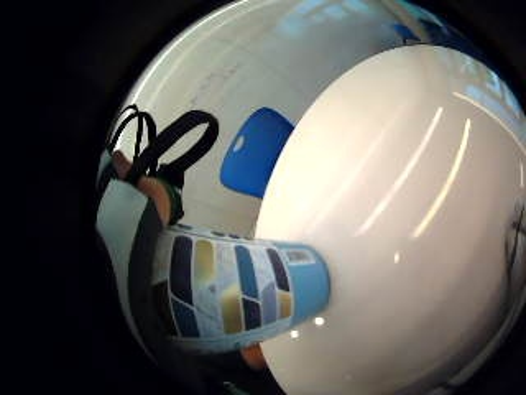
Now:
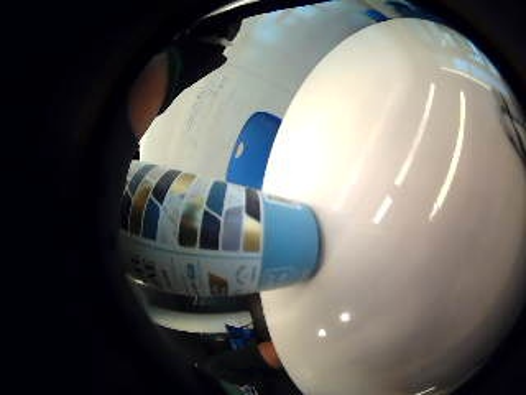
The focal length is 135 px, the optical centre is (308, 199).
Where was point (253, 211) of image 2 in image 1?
moved
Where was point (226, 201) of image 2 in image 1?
moved
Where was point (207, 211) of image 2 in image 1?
moved
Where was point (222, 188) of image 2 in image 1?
moved
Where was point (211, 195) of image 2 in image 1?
moved
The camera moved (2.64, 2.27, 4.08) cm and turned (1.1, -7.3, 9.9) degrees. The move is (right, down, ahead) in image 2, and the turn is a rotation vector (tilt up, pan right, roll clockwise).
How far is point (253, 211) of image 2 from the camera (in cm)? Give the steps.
Same point in image 1: it moved, so can't triangulate
Depth ≈ 7.0 cm
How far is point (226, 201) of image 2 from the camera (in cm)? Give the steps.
Same point in image 1: it moved, so can't triangulate
Depth ≈ 6.3 cm
